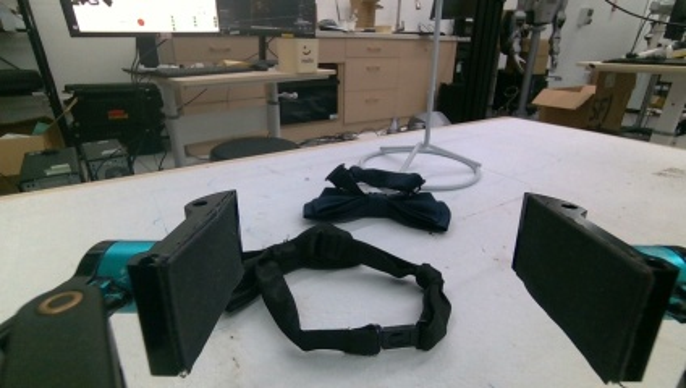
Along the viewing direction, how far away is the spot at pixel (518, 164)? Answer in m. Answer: Roughly 0.430 metres.
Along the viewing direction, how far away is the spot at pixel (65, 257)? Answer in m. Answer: Roughly 0.232 metres.
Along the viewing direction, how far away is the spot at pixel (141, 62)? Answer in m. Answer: Roughly 1.555 metres.
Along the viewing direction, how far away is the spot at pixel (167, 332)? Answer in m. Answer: Roughly 0.065 metres.
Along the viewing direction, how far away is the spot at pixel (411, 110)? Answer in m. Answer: Roughly 3.364 metres.
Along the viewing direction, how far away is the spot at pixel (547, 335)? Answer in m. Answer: Roughly 0.176 metres.
